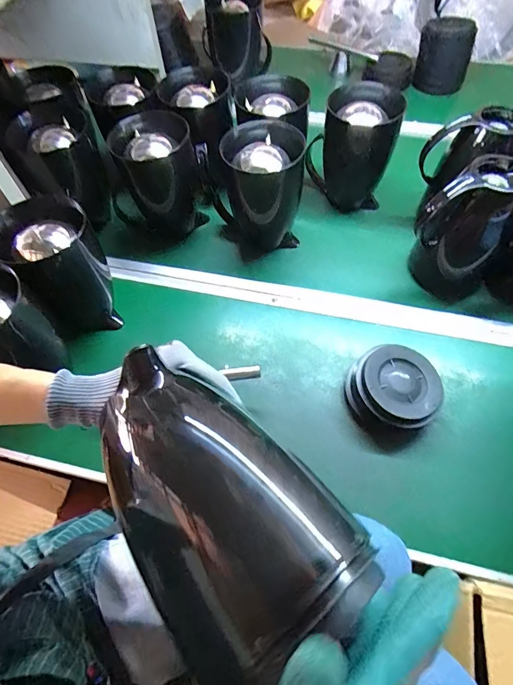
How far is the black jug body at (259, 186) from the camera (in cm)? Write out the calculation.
Edges: (268, 119), (257, 252)
Physical span: about 23.2 cm
Apparent span = sqrt((268 - 257)^2 + (252 - 119)^2) = 133 px
Focal length: about 390 px
Distance from the camera = focal length * physical span / apparent span = 390 * 23.2 / 133 = 68.0 cm
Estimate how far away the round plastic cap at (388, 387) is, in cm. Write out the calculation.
Edges: (343, 388), (443, 388)
Physical span: about 14.3 cm
Apparent span = 443 - 343 = 100 px
Distance from the camera = focal length * physical span / apparent span = 390 * 14.3 / 100 = 55.8 cm
